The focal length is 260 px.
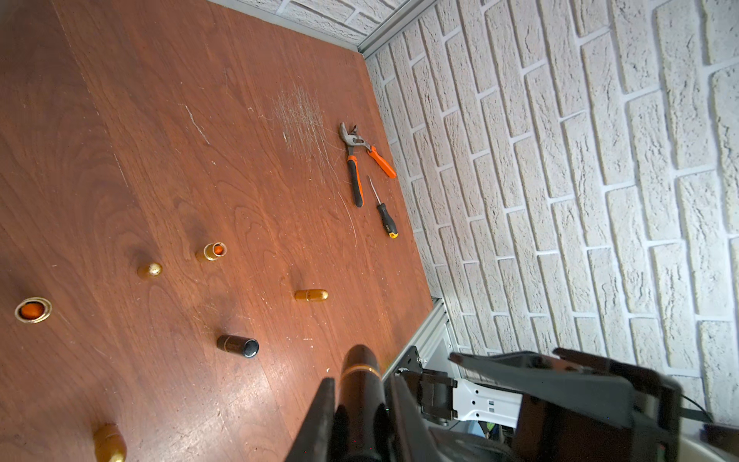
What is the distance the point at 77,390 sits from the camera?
0.252 m

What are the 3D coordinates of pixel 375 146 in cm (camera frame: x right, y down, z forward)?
(2.9, -22.2, 67.5)

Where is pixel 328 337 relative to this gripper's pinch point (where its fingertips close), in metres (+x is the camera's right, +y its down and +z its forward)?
(-0.067, 0.122, 0.387)

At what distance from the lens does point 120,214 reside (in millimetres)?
292

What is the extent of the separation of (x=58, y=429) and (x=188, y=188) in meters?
0.256

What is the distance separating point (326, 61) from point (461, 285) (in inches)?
26.19

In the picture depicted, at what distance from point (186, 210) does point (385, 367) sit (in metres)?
0.487

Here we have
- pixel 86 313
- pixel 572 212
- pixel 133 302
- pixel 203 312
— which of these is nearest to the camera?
pixel 86 313

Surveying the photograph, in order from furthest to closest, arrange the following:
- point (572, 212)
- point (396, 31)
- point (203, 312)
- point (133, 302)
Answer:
point (396, 31) → point (572, 212) → point (203, 312) → point (133, 302)

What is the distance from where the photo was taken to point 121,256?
0.288 metres

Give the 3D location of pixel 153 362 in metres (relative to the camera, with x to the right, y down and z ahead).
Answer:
(-0.241, 0.133, 0.296)

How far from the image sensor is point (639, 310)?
0.550m

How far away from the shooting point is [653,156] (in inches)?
18.63

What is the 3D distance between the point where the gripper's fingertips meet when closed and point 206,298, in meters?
0.325

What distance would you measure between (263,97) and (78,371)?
41.2 cm

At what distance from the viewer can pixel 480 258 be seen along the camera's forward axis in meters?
0.728

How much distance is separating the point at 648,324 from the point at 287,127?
830 mm

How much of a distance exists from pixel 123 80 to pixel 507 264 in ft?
2.643

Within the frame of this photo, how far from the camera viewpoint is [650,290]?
1.741ft

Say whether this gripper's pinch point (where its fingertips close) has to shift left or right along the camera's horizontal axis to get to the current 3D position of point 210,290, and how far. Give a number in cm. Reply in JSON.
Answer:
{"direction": "left", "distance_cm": 20.6}

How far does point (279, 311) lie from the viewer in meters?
0.418

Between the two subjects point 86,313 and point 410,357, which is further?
point 410,357

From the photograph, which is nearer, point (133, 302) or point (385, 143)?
point (133, 302)

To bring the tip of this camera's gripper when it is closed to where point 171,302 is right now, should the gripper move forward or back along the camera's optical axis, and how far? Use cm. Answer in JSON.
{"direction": "forward", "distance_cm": 22.0}

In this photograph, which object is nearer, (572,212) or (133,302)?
(133,302)

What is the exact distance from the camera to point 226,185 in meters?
0.383

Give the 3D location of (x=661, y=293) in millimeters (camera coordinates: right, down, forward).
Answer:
(602, 105, 522)
